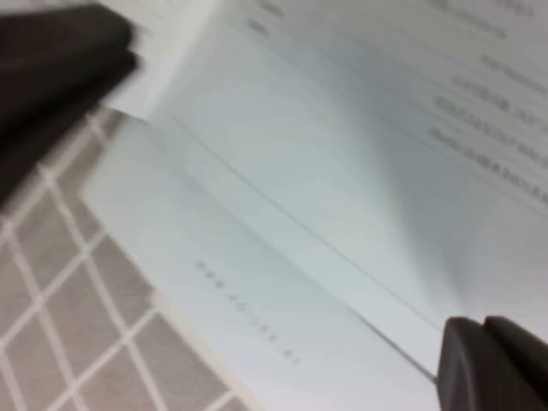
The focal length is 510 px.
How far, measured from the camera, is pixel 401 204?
151 millimetres

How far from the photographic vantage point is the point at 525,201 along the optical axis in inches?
5.39

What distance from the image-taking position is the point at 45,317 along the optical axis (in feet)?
0.834

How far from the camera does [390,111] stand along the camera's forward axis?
154 millimetres

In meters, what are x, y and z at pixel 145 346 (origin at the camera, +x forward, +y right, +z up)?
(0.220, -0.053, -0.054)

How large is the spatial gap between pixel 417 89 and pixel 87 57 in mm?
91

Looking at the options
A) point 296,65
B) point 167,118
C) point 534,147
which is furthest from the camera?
point 167,118

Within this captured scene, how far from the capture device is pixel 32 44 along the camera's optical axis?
0.119m

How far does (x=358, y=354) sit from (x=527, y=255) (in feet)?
0.189

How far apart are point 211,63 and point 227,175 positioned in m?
0.046

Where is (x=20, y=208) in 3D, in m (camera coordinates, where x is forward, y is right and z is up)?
(0.274, -0.131, 0.006)

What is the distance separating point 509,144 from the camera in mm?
139

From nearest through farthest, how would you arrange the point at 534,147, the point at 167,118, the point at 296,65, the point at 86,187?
the point at 534,147, the point at 296,65, the point at 167,118, the point at 86,187

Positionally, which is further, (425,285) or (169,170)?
(169,170)

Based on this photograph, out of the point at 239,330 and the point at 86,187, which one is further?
the point at 86,187

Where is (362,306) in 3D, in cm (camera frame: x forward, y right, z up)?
(15.8, 2.9, -2.7)

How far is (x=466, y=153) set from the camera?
144 mm

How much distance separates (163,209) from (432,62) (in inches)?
4.58

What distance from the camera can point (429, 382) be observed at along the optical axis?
0.491 feet

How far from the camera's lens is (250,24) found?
188 millimetres

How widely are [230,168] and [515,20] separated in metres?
0.099

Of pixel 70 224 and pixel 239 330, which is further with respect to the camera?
pixel 70 224

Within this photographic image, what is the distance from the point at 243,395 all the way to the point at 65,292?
0.356ft
